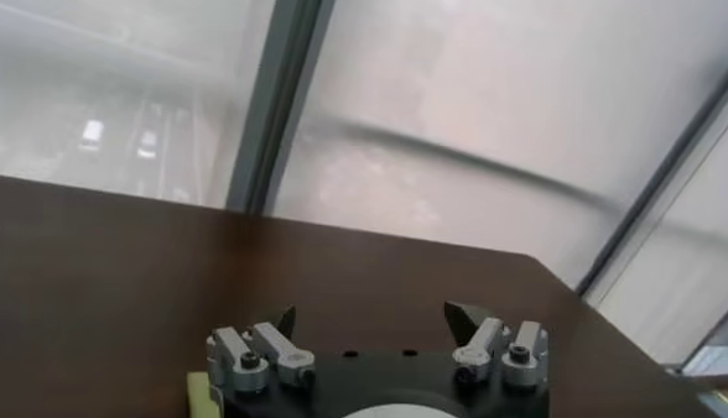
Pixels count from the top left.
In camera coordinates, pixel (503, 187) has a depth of 1057 millimeters.
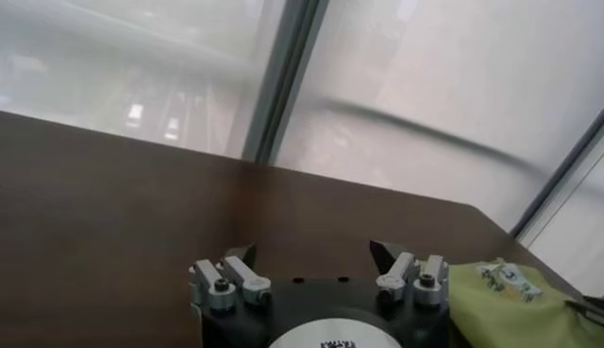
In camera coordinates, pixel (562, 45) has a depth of 923 millimeters.
